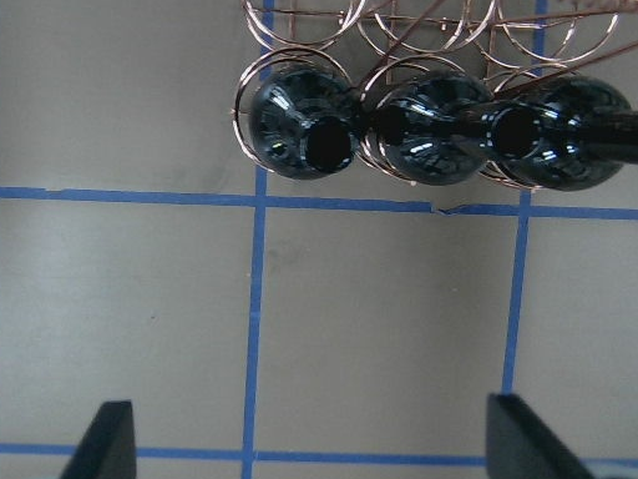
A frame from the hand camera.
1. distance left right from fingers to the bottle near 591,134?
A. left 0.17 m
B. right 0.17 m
B
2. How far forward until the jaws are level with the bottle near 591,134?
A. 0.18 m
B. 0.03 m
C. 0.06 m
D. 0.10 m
A
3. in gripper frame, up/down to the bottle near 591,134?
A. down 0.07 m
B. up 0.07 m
B
